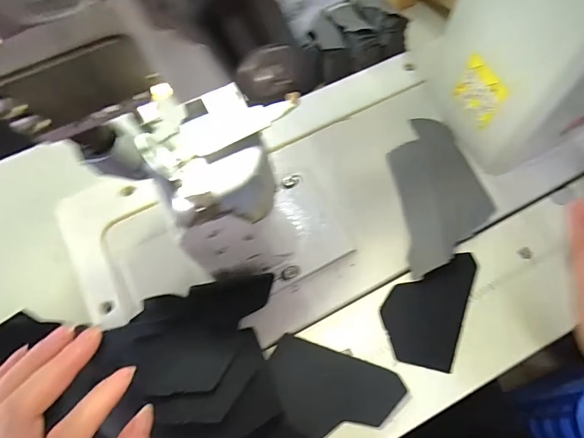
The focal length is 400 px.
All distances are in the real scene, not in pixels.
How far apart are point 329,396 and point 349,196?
0.615ft

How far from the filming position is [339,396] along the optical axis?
0.332 metres

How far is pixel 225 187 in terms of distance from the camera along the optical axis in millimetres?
223

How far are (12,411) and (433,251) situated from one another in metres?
0.315

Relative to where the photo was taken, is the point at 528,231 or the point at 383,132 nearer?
the point at 528,231

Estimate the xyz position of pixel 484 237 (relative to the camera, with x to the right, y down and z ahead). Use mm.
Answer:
(191, 19, 375)

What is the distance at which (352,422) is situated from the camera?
1.055ft

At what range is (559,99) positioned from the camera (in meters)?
0.283

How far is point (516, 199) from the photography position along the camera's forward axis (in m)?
0.384

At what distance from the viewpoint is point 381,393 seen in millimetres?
325

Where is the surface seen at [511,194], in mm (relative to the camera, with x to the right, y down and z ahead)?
(225, -25, 386)

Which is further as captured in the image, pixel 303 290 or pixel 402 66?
pixel 402 66

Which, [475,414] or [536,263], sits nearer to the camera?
[536,263]

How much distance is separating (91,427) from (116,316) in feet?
0.574

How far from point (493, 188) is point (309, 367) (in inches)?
10.01

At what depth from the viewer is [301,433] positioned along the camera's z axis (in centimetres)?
32.1

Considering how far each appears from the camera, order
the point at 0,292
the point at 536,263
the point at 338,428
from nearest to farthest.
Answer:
the point at 338,428 < the point at 536,263 < the point at 0,292

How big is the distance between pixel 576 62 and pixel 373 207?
0.203m

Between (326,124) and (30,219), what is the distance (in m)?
0.347

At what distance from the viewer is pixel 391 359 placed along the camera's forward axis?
337mm

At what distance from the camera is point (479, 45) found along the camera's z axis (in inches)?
12.91

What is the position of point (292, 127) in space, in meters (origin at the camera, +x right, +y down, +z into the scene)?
(0.002, -0.097, 0.419)

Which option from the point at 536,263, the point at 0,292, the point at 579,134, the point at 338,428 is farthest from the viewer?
the point at 0,292
